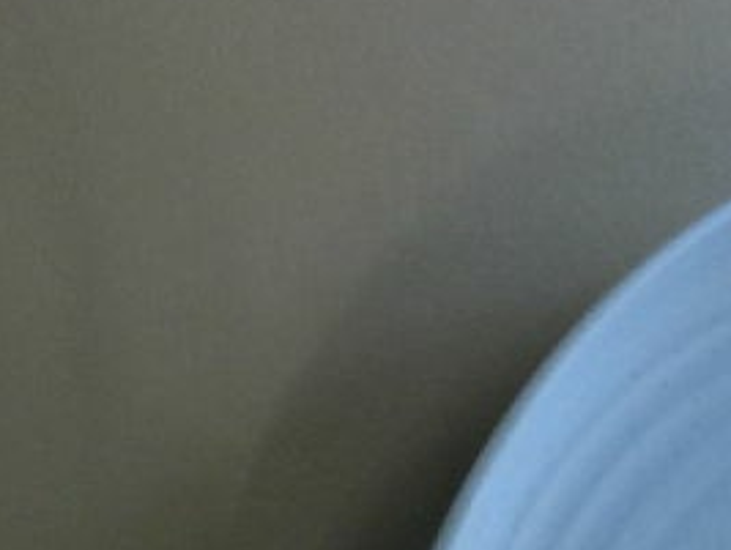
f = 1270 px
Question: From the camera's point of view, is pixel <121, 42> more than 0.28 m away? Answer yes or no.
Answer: no

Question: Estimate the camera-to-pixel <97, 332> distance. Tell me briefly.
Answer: The camera sees pixel <97, 332> at a depth of 0.185 m.

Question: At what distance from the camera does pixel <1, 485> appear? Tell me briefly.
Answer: The estimated depth of pixel <1, 485> from the camera is 0.178 m.

